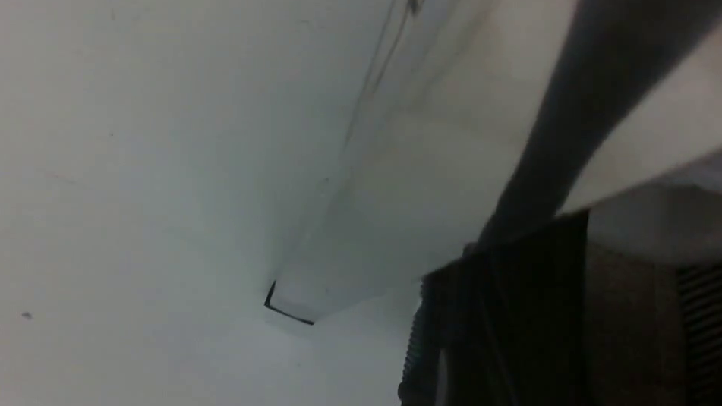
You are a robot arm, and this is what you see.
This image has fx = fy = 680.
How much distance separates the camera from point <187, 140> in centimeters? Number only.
29.7
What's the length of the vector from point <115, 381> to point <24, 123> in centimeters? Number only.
11.4
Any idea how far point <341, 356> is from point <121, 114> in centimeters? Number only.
13.9
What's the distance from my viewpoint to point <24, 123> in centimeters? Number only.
28.5
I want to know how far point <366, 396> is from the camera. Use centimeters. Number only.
28.3
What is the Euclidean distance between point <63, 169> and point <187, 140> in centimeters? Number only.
5.2
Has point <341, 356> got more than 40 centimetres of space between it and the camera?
no
